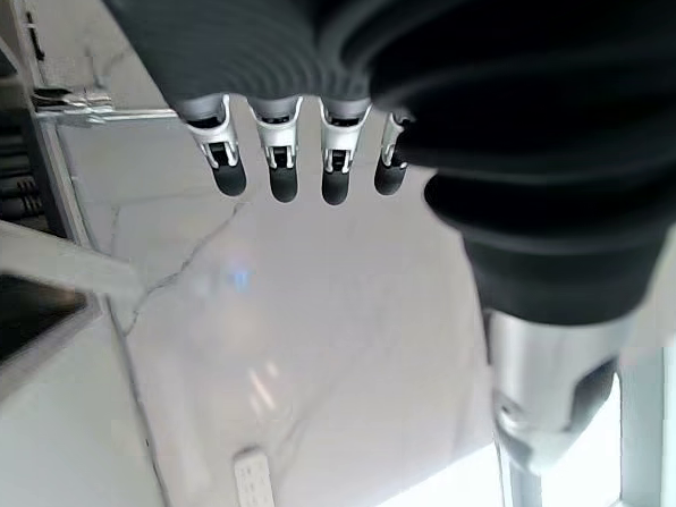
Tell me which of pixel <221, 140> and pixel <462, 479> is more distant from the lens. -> pixel <462, 479>
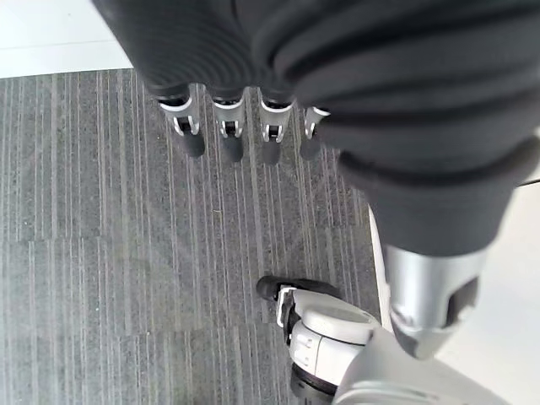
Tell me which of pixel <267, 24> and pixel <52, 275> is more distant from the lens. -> pixel <52, 275>
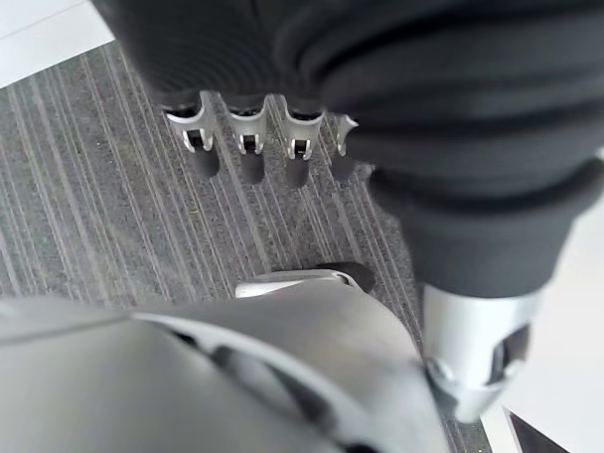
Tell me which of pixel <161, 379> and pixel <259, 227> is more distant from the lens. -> pixel <259, 227>
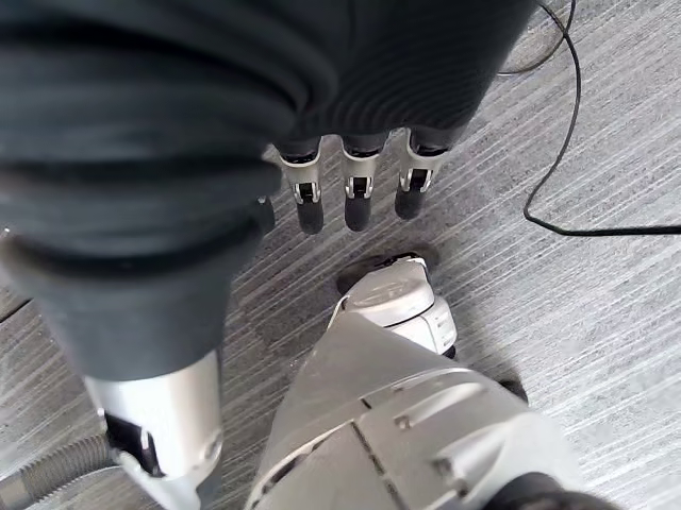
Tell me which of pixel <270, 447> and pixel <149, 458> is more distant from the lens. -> pixel <270, 447>
